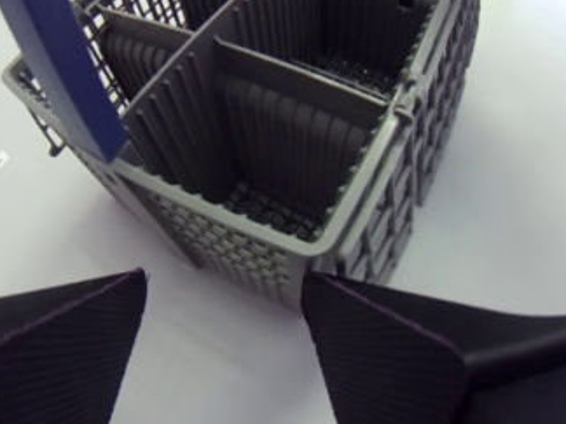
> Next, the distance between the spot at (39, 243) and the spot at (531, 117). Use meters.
Around 0.359 meters.
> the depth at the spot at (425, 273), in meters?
Around 0.209 meters.
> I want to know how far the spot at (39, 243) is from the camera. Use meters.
Around 0.224 meters.
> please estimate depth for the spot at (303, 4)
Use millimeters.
Around 209 millimeters.
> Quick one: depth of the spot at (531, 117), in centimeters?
Around 24.8 centimeters.
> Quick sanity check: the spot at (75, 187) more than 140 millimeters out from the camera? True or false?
True.
